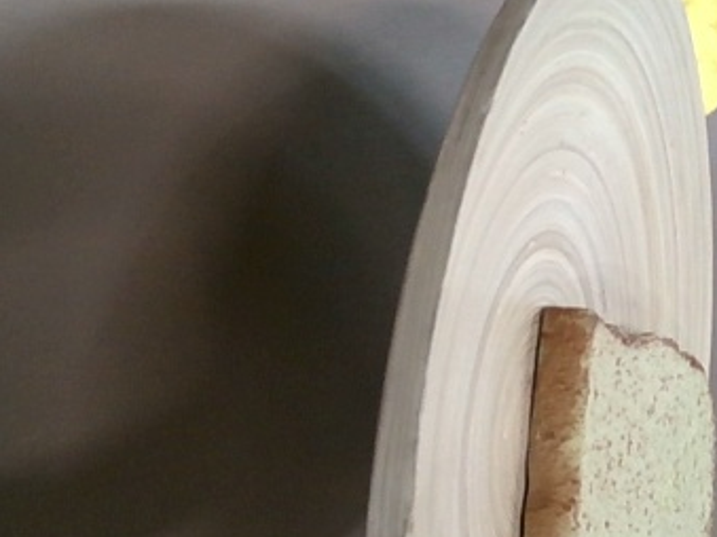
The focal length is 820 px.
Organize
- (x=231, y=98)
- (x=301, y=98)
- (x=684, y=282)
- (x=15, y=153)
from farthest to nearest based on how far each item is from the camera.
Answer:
1. (x=684, y=282)
2. (x=301, y=98)
3. (x=231, y=98)
4. (x=15, y=153)

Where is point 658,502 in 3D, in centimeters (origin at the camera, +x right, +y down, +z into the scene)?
(11.2, 8.7, 29.2)

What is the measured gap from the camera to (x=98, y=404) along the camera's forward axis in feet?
0.729

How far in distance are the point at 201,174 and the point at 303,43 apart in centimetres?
6.1

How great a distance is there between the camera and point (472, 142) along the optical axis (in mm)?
154

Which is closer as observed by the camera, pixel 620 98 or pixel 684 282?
pixel 620 98

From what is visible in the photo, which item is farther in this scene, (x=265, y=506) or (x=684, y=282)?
(x=684, y=282)

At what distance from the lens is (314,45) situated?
279 mm

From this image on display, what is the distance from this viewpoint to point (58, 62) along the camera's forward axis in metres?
0.213

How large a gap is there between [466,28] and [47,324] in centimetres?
21.4

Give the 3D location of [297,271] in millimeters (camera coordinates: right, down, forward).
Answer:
(-20, 1, 276)

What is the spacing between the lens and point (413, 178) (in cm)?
32.2

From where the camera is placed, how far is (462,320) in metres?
0.199

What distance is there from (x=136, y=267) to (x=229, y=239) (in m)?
0.033

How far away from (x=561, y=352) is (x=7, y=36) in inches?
6.77

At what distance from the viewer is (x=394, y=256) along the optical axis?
314 mm

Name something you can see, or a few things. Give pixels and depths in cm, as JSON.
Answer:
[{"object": "plate", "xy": [584, 195], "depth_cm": 25.9}, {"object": "toast", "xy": [624, 491], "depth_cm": 27.0}]

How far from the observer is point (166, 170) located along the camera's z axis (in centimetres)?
23.7
